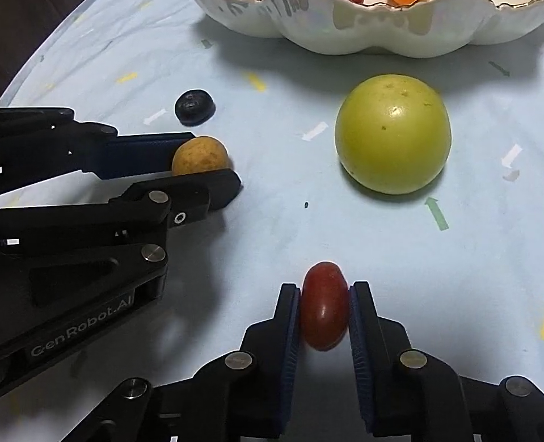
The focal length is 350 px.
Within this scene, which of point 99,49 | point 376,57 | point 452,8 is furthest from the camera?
point 99,49

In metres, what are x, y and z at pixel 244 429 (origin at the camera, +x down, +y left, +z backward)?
(0.044, 0.007, -0.065)

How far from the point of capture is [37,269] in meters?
0.073

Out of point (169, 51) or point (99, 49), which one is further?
point (99, 49)

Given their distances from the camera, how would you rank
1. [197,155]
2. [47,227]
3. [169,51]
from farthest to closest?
1. [169,51]
2. [197,155]
3. [47,227]

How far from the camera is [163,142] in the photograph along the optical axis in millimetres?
153

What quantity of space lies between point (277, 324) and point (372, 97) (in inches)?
3.33

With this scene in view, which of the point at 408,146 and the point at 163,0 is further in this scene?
the point at 163,0

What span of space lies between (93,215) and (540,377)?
6.42 inches

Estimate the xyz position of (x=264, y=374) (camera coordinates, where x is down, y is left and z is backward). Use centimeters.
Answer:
(3.6, 0.3, -7.6)

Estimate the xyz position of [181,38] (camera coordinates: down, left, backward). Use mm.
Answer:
(-130, 70, -226)

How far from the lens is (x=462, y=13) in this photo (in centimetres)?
10.6

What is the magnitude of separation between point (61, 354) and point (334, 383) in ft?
0.292

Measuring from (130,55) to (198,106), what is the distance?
0.106m

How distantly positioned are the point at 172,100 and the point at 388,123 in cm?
13.6

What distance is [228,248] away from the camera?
14.7 cm

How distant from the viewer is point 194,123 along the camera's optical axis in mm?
183

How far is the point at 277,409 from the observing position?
66mm

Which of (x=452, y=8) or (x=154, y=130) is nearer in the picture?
(x=452, y=8)

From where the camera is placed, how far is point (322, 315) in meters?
0.110

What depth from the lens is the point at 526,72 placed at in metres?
0.154

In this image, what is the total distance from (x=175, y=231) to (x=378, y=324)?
100 millimetres

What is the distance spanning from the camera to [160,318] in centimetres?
13.8
